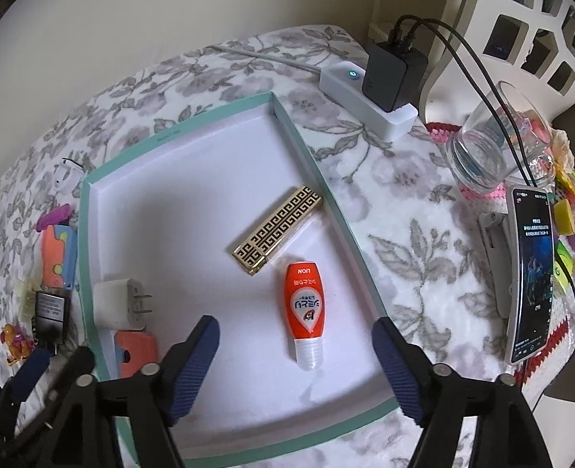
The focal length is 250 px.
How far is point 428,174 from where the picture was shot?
217 millimetres

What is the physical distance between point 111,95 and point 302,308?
46.4 cm

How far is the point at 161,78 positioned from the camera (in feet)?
1.00

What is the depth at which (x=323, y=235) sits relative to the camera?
19.7cm

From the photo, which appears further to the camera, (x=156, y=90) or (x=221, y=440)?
(x=156, y=90)

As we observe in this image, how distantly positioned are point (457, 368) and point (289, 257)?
6.84 inches

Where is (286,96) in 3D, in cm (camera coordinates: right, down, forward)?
(-0.2, -16.2, 26.2)

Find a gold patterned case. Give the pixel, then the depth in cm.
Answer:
(277, 229), 18.4 cm

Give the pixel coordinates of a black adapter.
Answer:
(375,87)

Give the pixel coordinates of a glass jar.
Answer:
(496,144)

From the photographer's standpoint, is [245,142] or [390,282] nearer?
[390,282]

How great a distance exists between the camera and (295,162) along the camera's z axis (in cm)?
22.3

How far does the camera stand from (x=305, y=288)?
163mm

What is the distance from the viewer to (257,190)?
21.5 cm

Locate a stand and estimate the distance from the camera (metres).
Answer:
(498, 257), 0.185 metres

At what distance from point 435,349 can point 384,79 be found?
0.24 metres

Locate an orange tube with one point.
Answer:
[304,313]

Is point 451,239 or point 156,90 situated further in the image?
point 156,90

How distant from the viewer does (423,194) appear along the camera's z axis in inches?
8.24

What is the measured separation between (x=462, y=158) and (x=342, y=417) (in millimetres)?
282

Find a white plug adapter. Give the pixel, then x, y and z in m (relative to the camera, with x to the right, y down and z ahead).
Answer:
[117,305], at (-0.135, 0.053, 0.158)

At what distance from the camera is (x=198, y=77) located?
0.957 ft

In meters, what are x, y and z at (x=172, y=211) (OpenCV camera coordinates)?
(-0.106, -0.022, 0.213)
